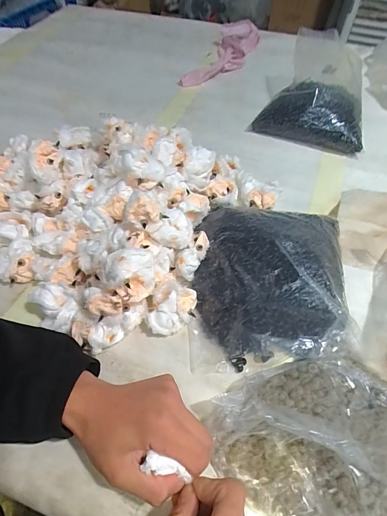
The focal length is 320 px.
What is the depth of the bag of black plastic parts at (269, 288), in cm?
38.8
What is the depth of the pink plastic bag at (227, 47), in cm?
76.2
